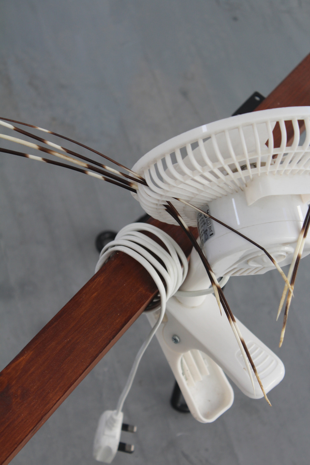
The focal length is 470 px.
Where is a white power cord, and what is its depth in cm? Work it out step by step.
Position in the image: (158, 273)
Endpoints: (108, 462), (156, 228)
Span in pixels = sqrt((156 - 108)^2 + (462 - 228)^2) = 239 px
True span ≈ 19.9 cm
Distance from the camera = focal length * true span / span in pixels = 470 * 19.9 / 239 = 39.1 cm
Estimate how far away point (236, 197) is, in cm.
31.7
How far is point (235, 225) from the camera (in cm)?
31.6
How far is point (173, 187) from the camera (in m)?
0.31
